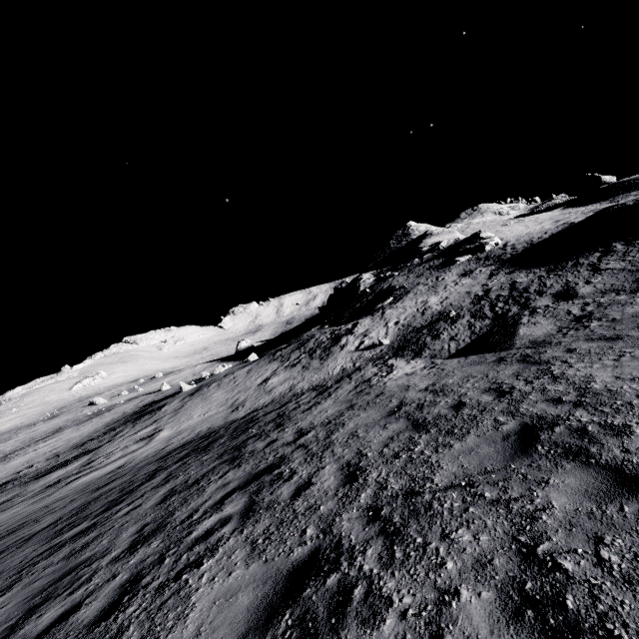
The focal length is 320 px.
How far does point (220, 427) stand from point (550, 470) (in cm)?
1547

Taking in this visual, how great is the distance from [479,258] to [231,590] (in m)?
40.5

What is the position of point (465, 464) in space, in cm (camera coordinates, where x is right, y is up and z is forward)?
(234, -232, 510)

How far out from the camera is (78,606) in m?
5.16

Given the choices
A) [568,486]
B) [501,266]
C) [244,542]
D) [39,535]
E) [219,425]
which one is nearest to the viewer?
[568,486]

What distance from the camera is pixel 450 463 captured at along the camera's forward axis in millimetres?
5297

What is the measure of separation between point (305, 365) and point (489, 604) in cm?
2162

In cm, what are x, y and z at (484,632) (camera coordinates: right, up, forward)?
(135, -256, 262)

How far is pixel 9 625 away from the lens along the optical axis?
5391 millimetres

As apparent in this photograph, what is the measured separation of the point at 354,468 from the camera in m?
6.39

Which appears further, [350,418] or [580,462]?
[350,418]

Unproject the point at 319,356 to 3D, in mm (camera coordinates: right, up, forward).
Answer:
(-39, -2919, 24906)

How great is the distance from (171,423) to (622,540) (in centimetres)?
2421

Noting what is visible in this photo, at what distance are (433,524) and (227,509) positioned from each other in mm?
4419

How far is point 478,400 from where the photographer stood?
735 centimetres

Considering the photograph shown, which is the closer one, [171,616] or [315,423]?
[171,616]

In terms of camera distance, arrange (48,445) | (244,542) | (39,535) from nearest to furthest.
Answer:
1. (244,542)
2. (39,535)
3. (48,445)

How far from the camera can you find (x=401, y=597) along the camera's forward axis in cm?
321

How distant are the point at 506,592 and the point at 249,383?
23.5 meters

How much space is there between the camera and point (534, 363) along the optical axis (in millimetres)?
8828

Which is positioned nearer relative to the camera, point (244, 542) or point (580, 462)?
point (580, 462)

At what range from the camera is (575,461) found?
421 cm

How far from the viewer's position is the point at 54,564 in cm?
721
